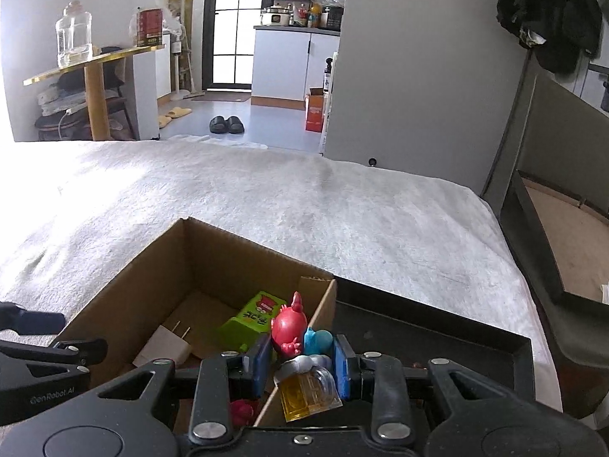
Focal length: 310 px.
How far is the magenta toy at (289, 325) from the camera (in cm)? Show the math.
Actual span ≈ 1.5 cm
Endpoints: (271, 325), (307, 325)
Span in the image = 307 − 271 = 36 px
Depth = focal length × actual span / span in the image = 310 × 1.5 / 36 = 12.9 cm
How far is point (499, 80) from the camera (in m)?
1.106
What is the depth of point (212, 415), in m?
0.062
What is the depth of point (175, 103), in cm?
250.9
